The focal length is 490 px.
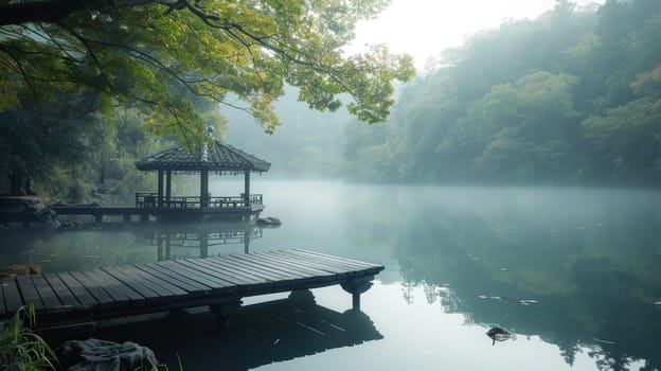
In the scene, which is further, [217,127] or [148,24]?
[217,127]

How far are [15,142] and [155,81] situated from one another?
1243 centimetres

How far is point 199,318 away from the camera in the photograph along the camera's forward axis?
260 inches

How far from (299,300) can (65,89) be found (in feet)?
17.9

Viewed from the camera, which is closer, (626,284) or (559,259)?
(626,284)

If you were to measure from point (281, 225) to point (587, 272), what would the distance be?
1187 cm

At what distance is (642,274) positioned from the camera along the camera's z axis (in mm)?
9945

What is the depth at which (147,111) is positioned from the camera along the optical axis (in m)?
13.2

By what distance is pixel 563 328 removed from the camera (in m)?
6.49

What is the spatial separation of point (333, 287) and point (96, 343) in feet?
15.9

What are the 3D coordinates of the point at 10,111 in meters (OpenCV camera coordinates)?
(-11.35, -2.61, 17.27)

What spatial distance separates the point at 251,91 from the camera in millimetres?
9758

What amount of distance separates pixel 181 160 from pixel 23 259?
8.66m

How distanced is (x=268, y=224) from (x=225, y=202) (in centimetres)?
223

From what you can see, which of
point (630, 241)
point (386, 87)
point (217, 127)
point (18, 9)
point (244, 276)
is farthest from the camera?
point (217, 127)

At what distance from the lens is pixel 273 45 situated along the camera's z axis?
771 cm

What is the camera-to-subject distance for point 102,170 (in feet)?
87.4

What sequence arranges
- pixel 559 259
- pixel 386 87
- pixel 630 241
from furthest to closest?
pixel 630 241 > pixel 559 259 > pixel 386 87

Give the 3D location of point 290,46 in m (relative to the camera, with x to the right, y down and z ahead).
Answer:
(-0.62, -2.16, 7.56)

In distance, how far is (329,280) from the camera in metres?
6.64

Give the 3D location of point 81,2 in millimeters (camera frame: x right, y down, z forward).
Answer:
(-2662, -1950, 5199)

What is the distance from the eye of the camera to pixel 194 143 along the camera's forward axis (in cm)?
932

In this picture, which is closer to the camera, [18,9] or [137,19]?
[18,9]
